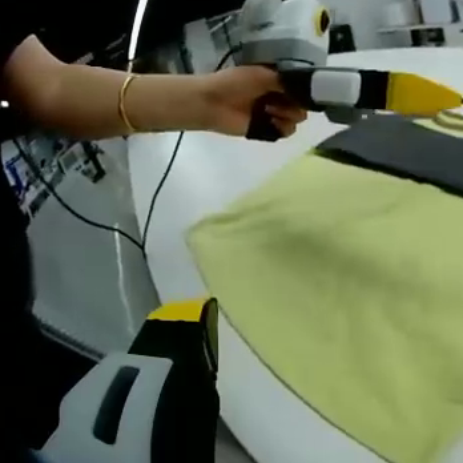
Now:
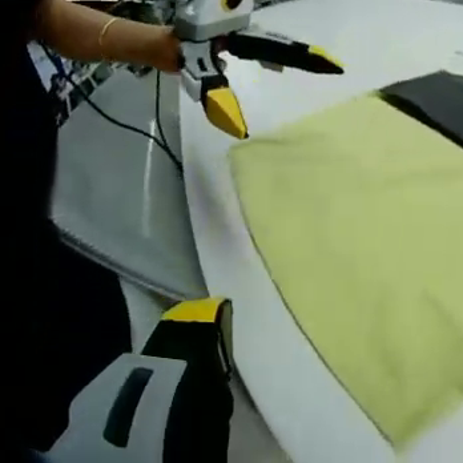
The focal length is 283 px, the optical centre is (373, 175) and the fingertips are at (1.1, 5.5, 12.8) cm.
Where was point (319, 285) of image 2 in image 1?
[297, 342]
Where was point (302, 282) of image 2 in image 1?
[280, 344]
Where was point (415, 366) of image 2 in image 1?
[413, 393]
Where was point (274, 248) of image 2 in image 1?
[246, 318]
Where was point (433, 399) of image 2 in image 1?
[440, 422]
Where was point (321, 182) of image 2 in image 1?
[277, 245]
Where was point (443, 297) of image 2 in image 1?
[421, 320]
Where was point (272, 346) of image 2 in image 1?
[263, 408]
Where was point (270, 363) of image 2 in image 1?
[265, 424]
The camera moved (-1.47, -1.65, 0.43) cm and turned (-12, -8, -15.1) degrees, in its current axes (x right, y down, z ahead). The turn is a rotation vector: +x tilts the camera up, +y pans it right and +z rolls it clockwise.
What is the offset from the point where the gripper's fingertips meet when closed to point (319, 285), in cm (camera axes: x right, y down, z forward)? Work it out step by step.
Same point in image 1: (297, 342)
Lens distortion: too large to triangulate
Depth: about 20.3 cm
Right of the camera: about -4.1 cm
Down from the camera: about 8.5 cm
Offset = (right, down, depth) - fingertips = (-4.1, 8.5, 20.3) - (1.1, 5.5, 12.8) = (-5.2, 3.0, 7.5) cm
Between the fingers? no
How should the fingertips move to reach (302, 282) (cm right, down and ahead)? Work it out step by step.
Same point in image 1: (280, 344)
Lens distortion: too large to triangulate
Depth: about 20.6 cm
Right of the camera: about -5.5 cm
Down from the camera: about 8.5 cm
Offset = (right, down, depth) - fingertips = (-5.5, 8.5, 20.6) - (1.1, 5.5, 12.8) = (-6.6, 3.0, 7.8) cm
Between the fingers? no
